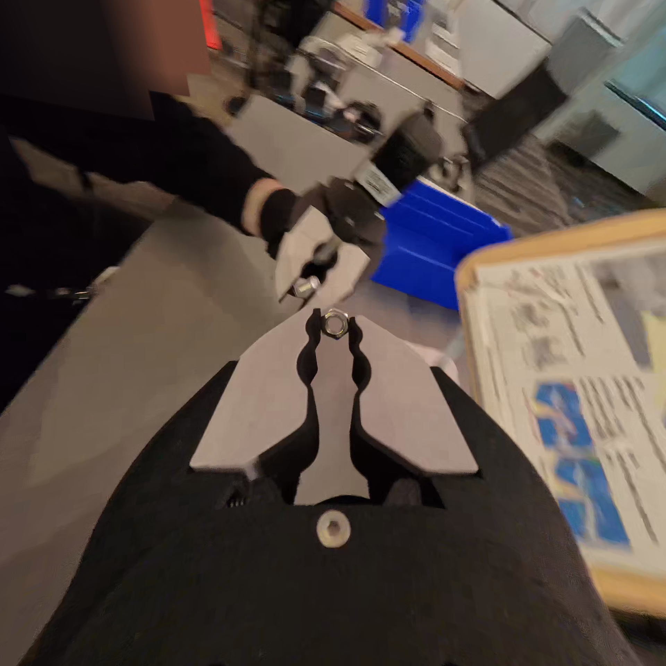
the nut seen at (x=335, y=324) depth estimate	13 cm
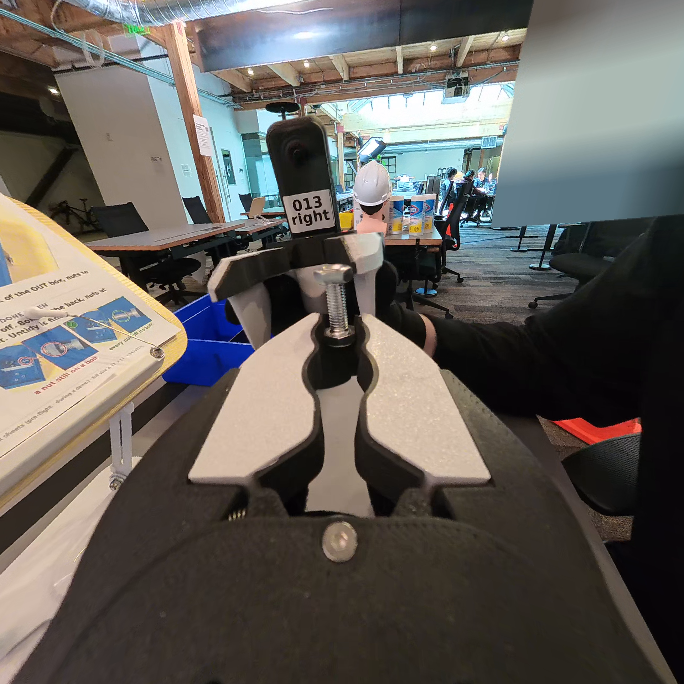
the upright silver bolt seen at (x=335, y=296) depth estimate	12 cm
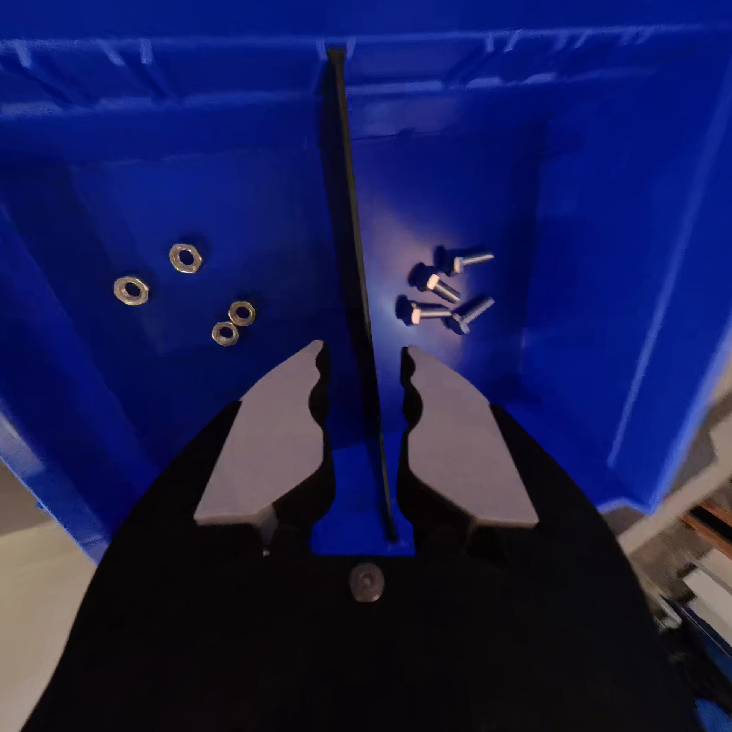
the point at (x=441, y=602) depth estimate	5 cm
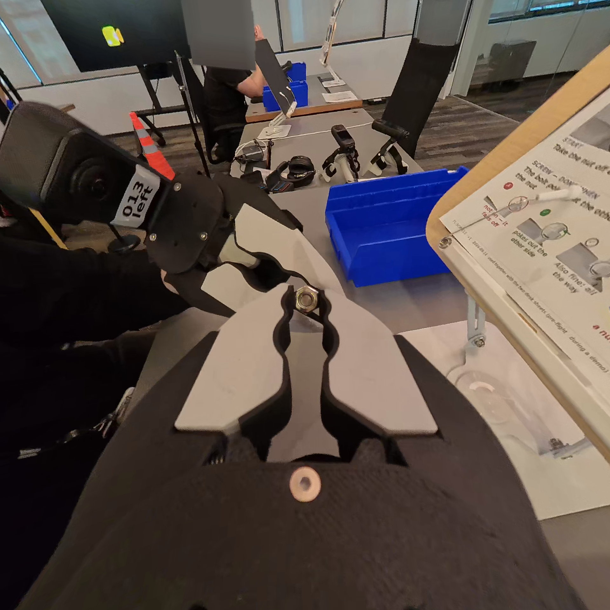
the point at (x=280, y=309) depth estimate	11 cm
